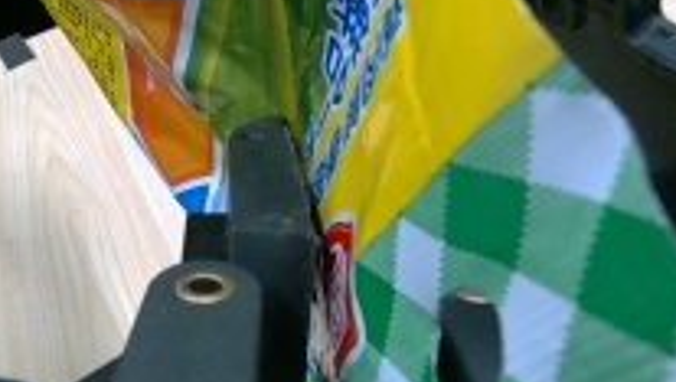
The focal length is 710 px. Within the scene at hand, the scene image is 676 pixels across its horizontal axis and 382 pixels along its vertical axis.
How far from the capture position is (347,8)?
0.09m

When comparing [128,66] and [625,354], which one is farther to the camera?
[128,66]

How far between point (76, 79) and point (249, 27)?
0.34 metres

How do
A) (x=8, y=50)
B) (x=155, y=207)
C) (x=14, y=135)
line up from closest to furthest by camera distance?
(x=155, y=207), (x=14, y=135), (x=8, y=50)

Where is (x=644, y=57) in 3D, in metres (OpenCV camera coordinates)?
(0.045, -0.020, 0.112)

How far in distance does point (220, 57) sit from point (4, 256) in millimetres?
234

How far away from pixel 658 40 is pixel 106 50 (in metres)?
0.13

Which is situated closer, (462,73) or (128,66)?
(462,73)

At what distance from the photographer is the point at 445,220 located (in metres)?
0.07

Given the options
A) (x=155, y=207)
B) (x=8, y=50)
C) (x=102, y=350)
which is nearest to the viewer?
(x=102, y=350)

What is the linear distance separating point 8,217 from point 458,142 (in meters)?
0.32

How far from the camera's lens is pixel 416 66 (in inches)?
3.15

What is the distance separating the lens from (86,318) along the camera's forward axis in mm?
291

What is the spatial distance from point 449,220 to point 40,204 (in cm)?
31.8

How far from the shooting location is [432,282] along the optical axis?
7.4 cm

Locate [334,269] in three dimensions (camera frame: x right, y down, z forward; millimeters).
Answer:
(-1, 10, 91)

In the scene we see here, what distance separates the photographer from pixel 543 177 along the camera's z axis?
0.07 meters

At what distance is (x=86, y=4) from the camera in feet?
0.57

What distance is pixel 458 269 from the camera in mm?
71

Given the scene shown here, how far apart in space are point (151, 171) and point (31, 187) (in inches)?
2.65

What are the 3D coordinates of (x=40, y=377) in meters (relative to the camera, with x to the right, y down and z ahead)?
(-0.117, 0.074, 0.273)

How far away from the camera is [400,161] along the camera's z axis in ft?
0.27

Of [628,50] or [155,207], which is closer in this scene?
[628,50]
